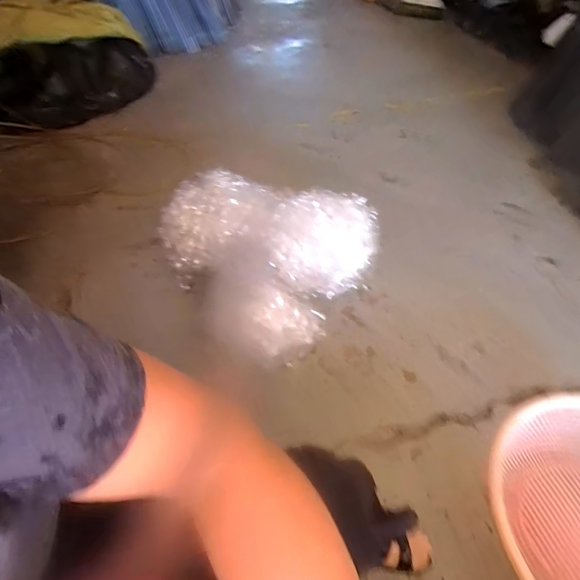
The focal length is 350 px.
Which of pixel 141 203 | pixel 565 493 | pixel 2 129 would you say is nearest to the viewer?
pixel 565 493

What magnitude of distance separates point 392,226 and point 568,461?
2.440 feet

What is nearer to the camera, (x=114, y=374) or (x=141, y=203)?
(x=114, y=374)

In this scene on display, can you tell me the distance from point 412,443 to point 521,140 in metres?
1.277

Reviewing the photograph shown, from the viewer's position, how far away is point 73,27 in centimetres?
137.1

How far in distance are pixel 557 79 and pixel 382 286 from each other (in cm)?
105.2

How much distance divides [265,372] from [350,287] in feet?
1.070

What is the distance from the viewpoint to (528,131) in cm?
135.3

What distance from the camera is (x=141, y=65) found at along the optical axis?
1599mm

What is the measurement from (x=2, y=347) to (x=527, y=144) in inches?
66.52

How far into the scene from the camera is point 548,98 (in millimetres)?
1281

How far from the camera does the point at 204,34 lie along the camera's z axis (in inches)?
77.27

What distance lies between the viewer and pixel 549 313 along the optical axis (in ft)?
3.021

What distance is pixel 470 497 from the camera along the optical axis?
2.200 ft

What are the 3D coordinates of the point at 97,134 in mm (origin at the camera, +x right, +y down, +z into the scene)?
(-776, -627, 1397)

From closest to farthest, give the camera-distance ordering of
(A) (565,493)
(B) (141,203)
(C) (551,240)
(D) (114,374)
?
(D) (114,374), (A) (565,493), (C) (551,240), (B) (141,203)

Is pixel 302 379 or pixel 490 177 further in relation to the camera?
pixel 490 177

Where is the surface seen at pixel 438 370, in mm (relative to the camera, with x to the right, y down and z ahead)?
(359, 196, 839)

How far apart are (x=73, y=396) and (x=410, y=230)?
43.82 inches

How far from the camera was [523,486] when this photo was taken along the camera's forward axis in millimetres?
679

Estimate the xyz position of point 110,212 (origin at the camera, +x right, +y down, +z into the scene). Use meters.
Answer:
(-0.619, -0.267, 1.193)

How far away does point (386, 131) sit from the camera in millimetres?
1417
